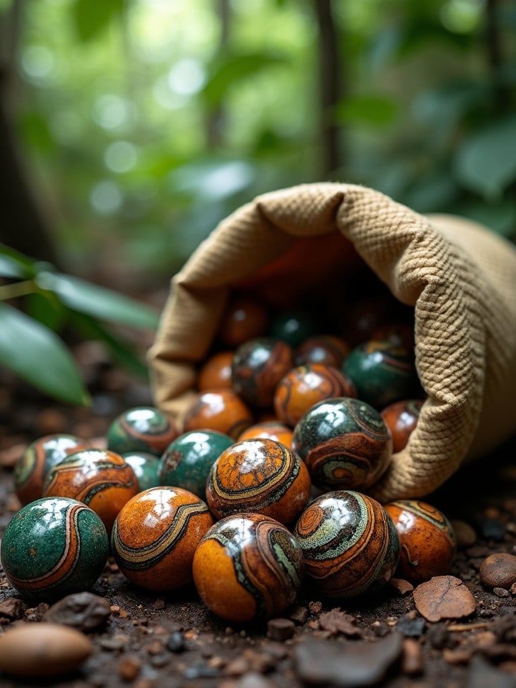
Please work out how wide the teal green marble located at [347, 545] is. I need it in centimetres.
1.8 cm.
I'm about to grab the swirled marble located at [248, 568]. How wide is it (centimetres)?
1.7 cm.
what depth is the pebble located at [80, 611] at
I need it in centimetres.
15.4 cm.
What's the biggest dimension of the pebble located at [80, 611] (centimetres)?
1.0 cm.
